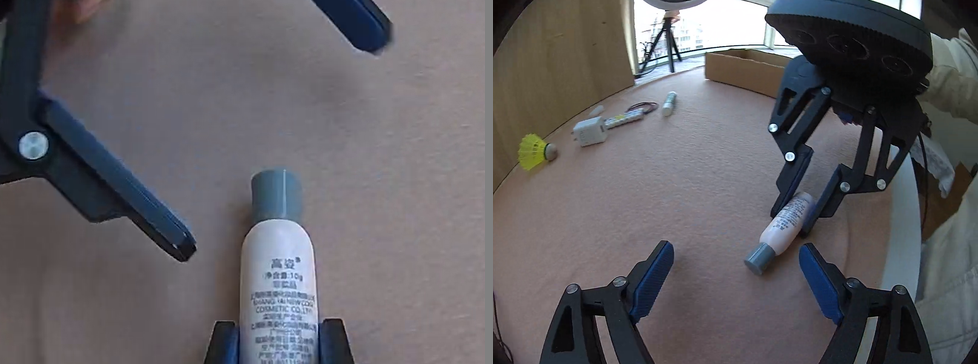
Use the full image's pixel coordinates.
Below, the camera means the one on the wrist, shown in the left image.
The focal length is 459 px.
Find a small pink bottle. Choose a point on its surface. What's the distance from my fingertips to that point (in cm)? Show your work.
Where the fingertips would meet: at (280, 343), depth ≈ 12.9 cm
Small pink bottle: at (280, 327), depth ≈ 10.6 cm
Ahead = object depth − fingertip depth = 10.6 − 12.9 = -2.3 cm
Right of the fingertips ≈ 0.0 cm
Down from the fingertips ≈ -1.1 cm
Distance = √(ahead² + right² + down²) = √((-2.3)² + 0.0² + (-1.1)²) = 2.5 cm
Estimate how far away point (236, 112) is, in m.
0.163
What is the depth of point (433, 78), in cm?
16.5
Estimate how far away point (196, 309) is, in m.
0.132
